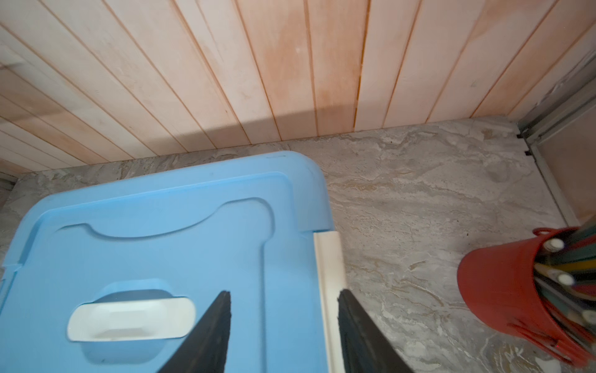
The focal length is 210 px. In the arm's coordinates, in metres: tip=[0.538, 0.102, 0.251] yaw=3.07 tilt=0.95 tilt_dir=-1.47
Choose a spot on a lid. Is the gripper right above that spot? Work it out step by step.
Lid: pixel (191, 232)
Going straight down, the gripper lands at: (300, 298)
Error right in the image ~ -0.093 m
Error up in the image ~ 0.048 m
Image right, in the arm's axes = (cos(yaw), sin(yaw)) = (cos(3.07), sin(3.07)) = (-0.997, 0.072)
Image up, in the arm's axes = (-sin(yaw), cos(yaw)) = (-0.072, -0.997)
Move = error right * image right + error up * image up = -0.093 * (-0.997, 0.072) + 0.048 * (-0.072, -0.997) = (0.089, -0.055) m
New position = tip + move = (0.538, 0.102) + (0.089, -0.055) = (0.627, 0.047) m
Length of the move = sqrt(0.089**2 + (-0.055)**2) = 0.105 m
Lined up (within 0.02 m)? 0.105 >= 0.02, so no
